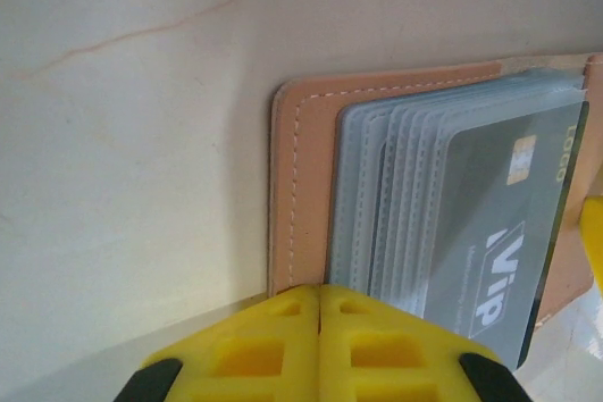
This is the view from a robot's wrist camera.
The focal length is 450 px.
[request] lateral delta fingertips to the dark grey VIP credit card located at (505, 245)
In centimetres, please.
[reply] right by 4.3 centimetres
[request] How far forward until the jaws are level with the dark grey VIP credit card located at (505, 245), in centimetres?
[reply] 1.4 centimetres
